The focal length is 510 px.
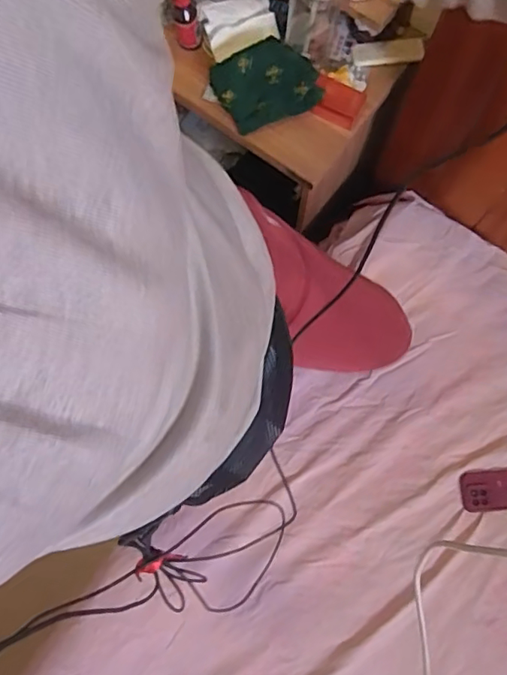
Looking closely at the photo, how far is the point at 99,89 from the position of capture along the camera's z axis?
7.46 inches

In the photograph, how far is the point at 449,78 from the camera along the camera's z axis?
902mm

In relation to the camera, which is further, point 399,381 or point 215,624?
point 399,381

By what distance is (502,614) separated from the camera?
0.898 metres

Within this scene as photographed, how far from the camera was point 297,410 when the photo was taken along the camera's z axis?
1024 millimetres

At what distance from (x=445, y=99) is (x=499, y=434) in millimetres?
631

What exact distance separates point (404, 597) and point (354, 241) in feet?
2.312

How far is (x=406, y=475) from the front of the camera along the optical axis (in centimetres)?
97.8

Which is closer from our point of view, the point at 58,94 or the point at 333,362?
the point at 58,94

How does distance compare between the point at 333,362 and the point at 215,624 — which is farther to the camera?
the point at 215,624

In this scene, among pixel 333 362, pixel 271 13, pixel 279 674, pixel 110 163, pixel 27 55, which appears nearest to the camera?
pixel 27 55

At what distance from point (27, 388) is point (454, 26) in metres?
0.897

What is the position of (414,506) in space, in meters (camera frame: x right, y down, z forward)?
(0.313, 0.332, 0.960)

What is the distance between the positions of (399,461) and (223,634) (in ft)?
1.538

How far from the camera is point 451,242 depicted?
108.5 cm

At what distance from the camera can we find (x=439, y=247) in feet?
3.549

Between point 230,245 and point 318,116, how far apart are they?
63.5cm

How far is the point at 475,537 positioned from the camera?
3.058ft

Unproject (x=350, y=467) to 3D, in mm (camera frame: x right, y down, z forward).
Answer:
(192, 260, 985)

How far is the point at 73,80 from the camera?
0.181m

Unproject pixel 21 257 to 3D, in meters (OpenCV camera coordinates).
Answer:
(-0.074, -0.024, 0.172)

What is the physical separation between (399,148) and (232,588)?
0.919 meters

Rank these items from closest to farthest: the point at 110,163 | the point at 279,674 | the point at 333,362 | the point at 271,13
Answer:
the point at 110,163
the point at 333,362
the point at 279,674
the point at 271,13
